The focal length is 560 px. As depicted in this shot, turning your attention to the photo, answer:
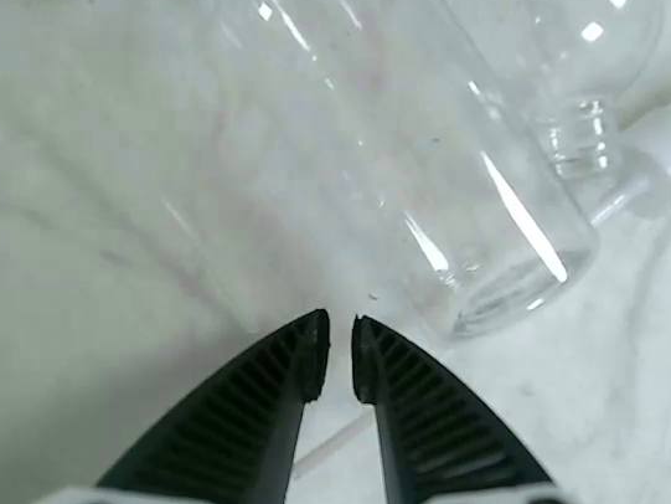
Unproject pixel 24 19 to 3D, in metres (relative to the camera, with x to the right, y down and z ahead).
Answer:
(-0.082, -0.061, 0.155)

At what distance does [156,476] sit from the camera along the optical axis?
8.6 cm

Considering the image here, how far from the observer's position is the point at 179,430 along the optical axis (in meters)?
0.096

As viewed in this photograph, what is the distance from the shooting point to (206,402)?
0.339ft

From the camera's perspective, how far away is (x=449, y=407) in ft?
0.332

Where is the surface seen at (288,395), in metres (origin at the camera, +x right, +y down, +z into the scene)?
(-0.010, 0.029, 0.113)

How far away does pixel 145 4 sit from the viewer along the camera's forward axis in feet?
0.525

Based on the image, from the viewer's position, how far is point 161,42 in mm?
161

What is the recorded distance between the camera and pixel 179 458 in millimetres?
90

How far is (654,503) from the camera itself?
194mm

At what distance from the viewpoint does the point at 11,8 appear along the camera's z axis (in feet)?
0.506

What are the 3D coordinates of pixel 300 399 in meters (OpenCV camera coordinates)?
(-0.008, 0.032, 0.123)
